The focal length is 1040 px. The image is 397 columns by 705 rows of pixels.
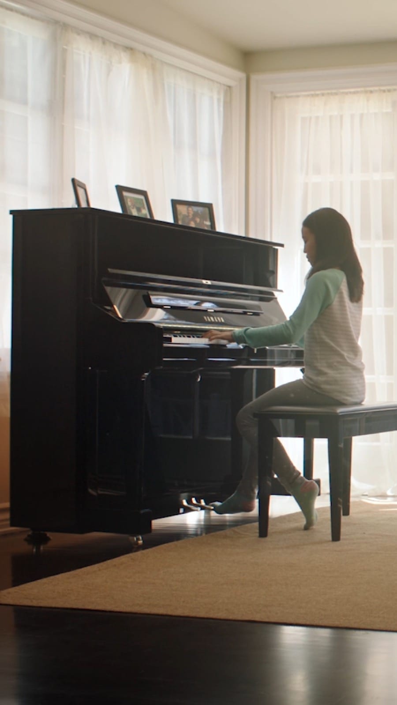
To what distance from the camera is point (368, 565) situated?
11.1 feet

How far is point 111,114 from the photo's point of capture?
4.93m

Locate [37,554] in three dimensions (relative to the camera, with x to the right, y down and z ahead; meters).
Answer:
(-0.58, 0.73, 3.73)

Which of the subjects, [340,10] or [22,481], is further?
[340,10]

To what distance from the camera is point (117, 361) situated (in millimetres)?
3701

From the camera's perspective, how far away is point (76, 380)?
3.78 metres

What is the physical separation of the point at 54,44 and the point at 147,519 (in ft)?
7.04

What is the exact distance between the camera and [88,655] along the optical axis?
235 cm

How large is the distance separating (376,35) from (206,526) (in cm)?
291

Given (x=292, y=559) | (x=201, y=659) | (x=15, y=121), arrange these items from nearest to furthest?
(x=201, y=659) → (x=292, y=559) → (x=15, y=121)

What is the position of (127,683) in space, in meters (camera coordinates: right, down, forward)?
(-0.15, 0.68, 2.14)

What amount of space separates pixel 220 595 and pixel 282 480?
116cm

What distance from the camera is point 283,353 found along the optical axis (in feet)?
14.5

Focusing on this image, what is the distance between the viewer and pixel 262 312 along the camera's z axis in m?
4.64

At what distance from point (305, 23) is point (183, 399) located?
234 cm

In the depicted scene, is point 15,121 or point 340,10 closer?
point 15,121

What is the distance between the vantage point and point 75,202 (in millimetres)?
4223

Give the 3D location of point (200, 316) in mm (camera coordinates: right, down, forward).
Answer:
(8, -143, 4137)

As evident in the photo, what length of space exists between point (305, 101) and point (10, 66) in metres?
2.12

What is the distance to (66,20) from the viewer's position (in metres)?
4.59

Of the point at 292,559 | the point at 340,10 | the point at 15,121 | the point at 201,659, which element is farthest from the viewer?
the point at 340,10

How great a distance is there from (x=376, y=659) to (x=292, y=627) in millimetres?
350
